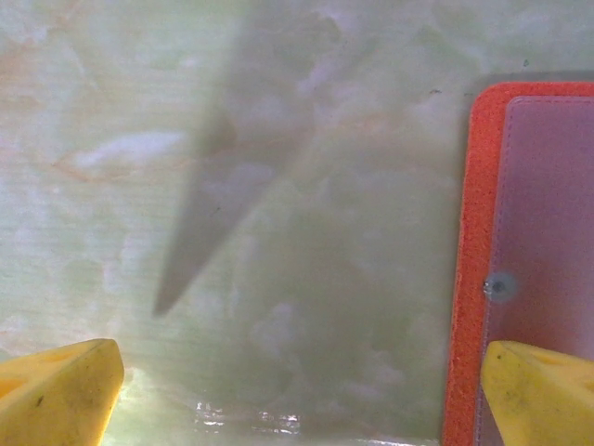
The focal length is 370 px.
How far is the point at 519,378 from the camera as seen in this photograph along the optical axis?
81mm

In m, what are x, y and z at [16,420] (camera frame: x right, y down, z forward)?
(-0.047, 0.033, 0.061)

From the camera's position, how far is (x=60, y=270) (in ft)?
0.33

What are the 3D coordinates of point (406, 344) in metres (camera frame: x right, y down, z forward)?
(0.030, 0.033, 0.098)

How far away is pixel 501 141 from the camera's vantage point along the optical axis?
0.311 ft

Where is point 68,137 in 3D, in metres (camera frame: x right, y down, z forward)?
(-0.062, -0.023, 0.098)

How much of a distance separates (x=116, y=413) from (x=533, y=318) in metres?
0.12

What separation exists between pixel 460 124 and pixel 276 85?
0.05 meters

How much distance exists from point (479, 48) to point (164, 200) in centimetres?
9.2

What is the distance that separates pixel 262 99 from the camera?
9.6 centimetres

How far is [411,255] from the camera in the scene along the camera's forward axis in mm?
97

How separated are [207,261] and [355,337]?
1.77 inches

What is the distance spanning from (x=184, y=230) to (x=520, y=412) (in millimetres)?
91

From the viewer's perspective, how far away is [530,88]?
0.309 feet

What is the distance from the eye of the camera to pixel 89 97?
97 mm

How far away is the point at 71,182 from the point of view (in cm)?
9.8

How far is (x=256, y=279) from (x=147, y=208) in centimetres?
3.5

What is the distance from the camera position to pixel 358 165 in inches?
3.80
